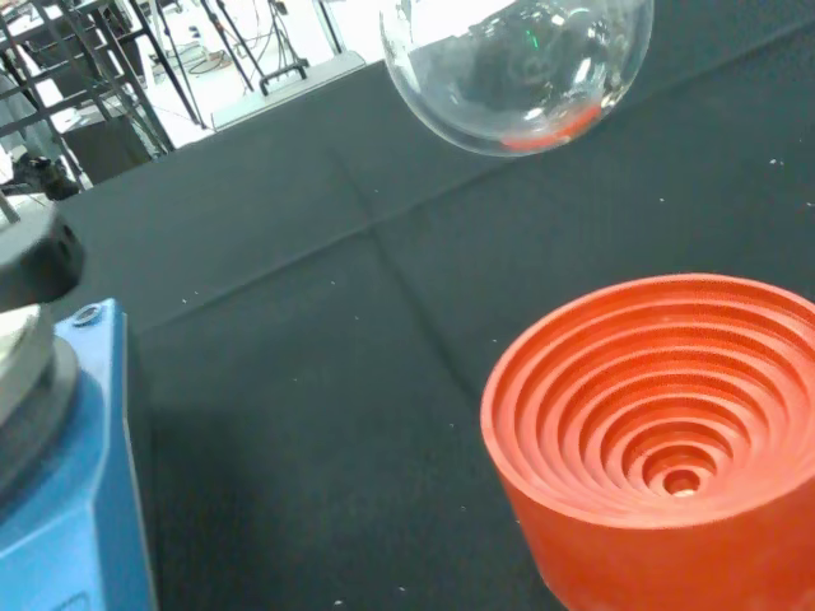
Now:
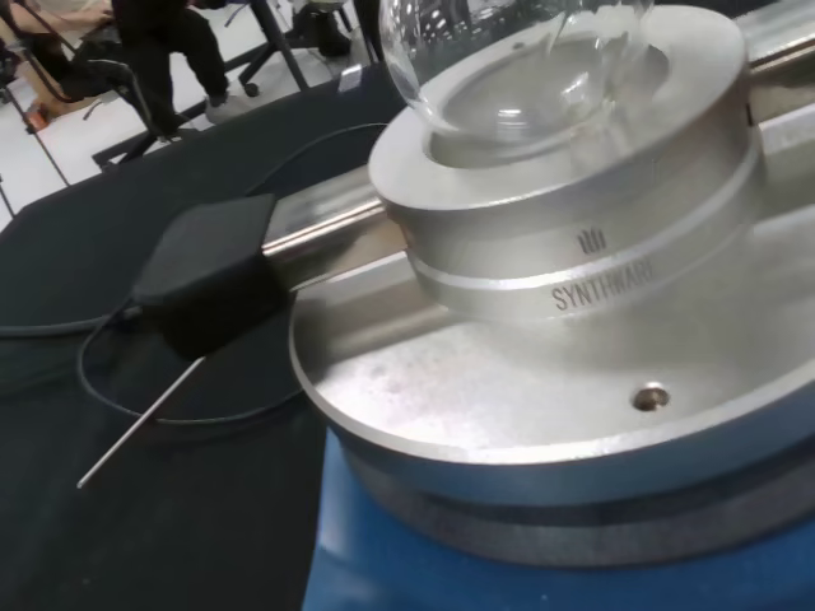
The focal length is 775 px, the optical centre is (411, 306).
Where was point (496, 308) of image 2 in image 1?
out of view
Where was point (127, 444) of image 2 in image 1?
out of view
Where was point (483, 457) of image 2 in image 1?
out of view
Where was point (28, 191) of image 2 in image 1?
out of view
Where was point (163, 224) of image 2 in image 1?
out of view
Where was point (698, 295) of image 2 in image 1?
out of view
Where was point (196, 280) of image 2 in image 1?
out of view
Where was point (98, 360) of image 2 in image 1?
out of view
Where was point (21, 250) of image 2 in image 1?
out of view
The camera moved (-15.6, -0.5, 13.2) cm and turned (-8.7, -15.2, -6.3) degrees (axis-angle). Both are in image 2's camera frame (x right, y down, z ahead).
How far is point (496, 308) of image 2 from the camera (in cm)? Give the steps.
In image 1: out of view, so can't triangulate
Depth ≈ 14.8 cm
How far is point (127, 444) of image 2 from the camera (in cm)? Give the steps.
In image 1: out of view, so can't triangulate
Depth ≈ 34.4 cm
